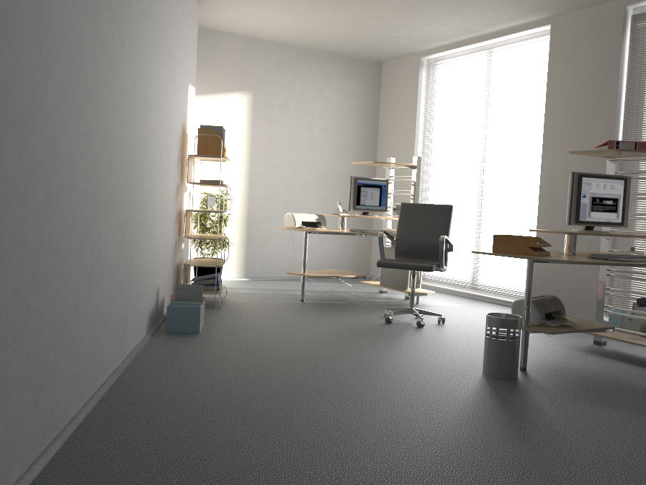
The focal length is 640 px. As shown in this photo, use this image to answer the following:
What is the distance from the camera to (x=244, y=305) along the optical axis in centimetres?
605

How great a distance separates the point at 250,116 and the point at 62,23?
5602mm

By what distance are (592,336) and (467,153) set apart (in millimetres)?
2867

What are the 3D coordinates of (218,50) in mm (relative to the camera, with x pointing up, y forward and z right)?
(2296, 7585, -1247)

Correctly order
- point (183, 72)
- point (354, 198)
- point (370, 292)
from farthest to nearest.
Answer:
point (370, 292) → point (354, 198) → point (183, 72)

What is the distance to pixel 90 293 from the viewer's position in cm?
290

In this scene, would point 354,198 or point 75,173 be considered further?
point 354,198

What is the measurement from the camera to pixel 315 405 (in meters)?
3.16

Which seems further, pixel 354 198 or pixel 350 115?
pixel 350 115

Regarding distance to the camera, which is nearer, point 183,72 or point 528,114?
point 183,72

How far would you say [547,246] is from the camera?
13.7 ft

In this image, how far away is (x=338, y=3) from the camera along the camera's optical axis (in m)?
6.33

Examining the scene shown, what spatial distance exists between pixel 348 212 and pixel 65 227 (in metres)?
6.44

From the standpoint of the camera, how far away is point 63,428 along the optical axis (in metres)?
2.57

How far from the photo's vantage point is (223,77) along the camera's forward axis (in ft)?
25.1

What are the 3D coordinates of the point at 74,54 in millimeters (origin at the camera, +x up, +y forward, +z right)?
(740, 2489, -979)

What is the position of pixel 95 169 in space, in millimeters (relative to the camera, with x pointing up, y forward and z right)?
(331, 2880, -1035)

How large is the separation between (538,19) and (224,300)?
4274 mm

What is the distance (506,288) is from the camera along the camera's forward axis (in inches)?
282

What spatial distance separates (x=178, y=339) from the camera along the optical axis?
14.5ft

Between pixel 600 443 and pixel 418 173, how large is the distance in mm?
4408

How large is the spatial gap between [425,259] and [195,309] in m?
2.20

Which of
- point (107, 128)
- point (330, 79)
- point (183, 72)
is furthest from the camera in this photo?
point (330, 79)
